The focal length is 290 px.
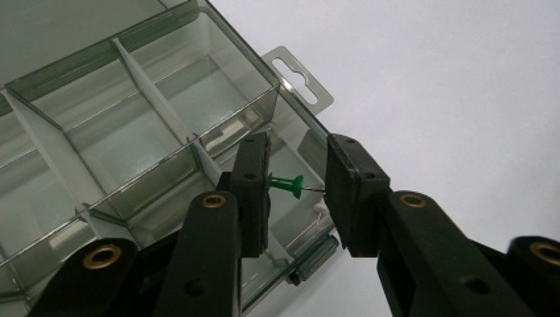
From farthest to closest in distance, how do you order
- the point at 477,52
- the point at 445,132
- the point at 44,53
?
1. the point at 477,52
2. the point at 445,132
3. the point at 44,53

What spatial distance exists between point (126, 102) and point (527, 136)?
0.261 metres

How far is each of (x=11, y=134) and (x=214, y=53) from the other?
0.113m

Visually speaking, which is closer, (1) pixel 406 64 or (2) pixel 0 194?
(2) pixel 0 194

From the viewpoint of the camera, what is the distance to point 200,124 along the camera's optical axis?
165 millimetres

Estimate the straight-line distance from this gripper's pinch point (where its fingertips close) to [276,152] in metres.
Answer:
0.058

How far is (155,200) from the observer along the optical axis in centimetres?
14.5

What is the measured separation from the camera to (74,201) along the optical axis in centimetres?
10.3

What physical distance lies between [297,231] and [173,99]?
10.3 cm

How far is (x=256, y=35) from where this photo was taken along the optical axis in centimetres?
19.3

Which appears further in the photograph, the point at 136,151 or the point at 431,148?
the point at 431,148

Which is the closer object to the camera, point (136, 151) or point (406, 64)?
point (136, 151)

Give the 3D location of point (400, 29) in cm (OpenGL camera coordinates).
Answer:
(9.0, 9.7, -21.4)

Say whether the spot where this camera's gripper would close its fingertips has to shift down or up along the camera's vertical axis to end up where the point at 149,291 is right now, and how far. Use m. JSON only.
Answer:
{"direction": "down", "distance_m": 0.035}

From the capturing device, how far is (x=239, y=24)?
194 millimetres

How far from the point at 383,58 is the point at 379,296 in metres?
0.153

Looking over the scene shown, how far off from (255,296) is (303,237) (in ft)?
0.181

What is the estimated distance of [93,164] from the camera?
14.8 centimetres

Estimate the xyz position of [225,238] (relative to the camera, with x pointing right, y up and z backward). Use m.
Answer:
(-0.012, -0.017, -0.062)

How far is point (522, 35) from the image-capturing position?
0.756 ft

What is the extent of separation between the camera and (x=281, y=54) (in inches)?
5.87

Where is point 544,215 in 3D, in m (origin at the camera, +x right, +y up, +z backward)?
(0.164, -0.036, -0.177)

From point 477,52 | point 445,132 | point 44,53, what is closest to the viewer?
point 44,53

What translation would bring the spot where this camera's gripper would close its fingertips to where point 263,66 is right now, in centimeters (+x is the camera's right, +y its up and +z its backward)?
(-1.3, 3.9, -2.8)

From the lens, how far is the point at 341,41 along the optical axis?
0.201 m

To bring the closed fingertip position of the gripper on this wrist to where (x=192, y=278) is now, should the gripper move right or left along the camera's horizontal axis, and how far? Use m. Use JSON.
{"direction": "left", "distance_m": 0.021}

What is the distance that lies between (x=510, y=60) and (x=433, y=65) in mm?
68
